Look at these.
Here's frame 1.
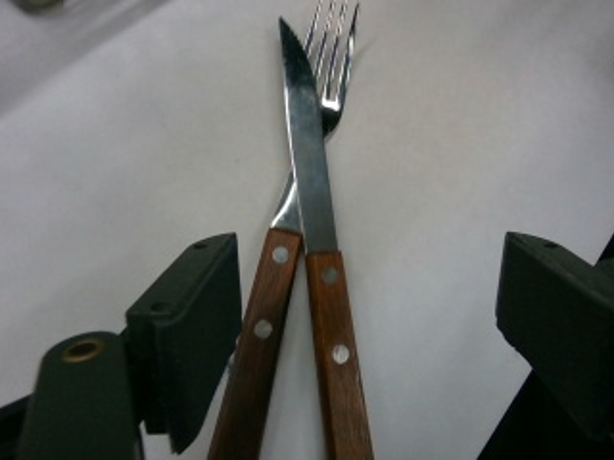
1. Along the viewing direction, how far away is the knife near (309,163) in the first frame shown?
About 16.6 cm.
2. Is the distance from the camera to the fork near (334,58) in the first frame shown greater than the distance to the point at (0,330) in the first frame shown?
Yes.
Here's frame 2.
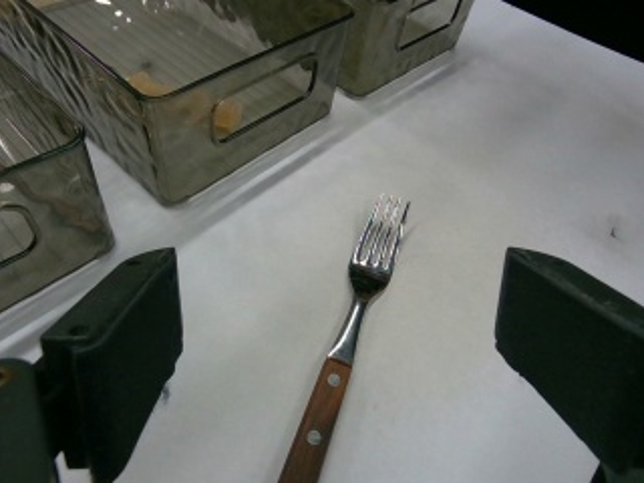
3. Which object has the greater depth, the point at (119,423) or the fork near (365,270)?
The fork near (365,270).
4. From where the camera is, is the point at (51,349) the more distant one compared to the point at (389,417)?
No.
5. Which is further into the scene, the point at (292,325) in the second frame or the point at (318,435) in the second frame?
The point at (292,325) in the second frame.
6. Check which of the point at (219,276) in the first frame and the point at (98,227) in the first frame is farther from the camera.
The point at (98,227) in the first frame.
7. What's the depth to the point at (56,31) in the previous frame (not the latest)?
About 17.9 cm.
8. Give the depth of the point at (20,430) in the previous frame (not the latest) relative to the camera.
About 6.3 cm.
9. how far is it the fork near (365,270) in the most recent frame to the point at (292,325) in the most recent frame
About 5.2 cm.
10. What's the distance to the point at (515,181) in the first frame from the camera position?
About 18.5 cm.
